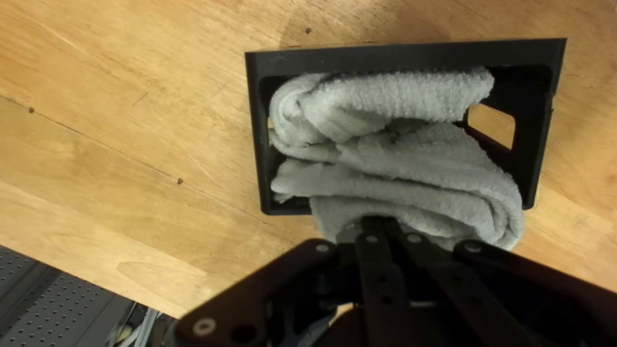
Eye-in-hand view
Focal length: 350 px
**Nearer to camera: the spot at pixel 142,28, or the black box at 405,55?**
the black box at 405,55

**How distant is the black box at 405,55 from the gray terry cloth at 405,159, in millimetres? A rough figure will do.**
44 mm

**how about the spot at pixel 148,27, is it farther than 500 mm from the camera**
no

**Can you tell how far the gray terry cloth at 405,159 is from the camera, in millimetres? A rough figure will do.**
152 mm

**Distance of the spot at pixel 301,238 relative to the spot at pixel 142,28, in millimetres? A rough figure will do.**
220 mm

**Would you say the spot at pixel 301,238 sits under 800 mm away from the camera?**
yes

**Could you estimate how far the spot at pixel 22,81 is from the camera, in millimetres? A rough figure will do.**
291 mm

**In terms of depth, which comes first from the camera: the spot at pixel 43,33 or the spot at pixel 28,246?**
the spot at pixel 43,33

